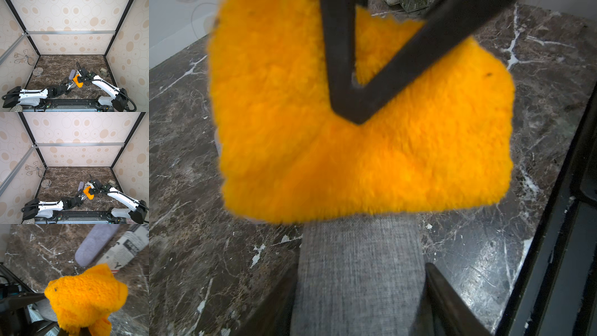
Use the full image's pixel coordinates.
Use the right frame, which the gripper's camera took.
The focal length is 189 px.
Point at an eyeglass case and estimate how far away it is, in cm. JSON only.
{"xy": [356, 243], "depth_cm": 8.4}
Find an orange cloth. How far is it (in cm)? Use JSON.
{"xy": [356, 168], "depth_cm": 7.6}
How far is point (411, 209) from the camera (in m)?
0.075
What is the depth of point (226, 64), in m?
0.069
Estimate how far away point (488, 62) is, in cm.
6.9
